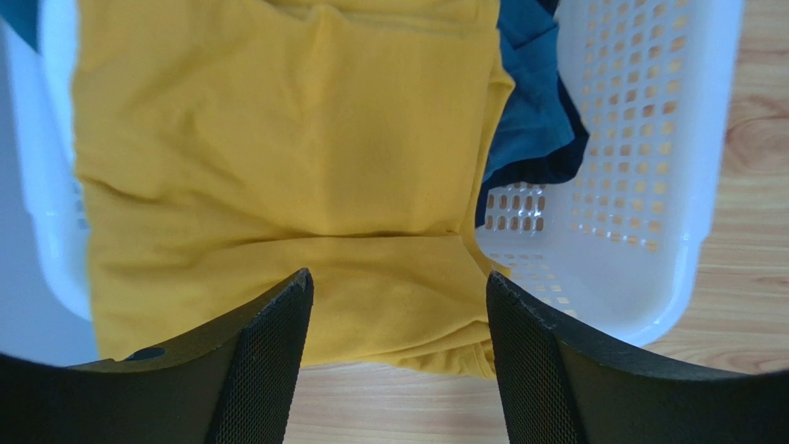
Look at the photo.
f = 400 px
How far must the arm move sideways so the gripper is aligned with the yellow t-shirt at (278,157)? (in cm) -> left 5.7 centimetres
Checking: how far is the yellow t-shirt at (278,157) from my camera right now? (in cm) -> 18.7 centimetres
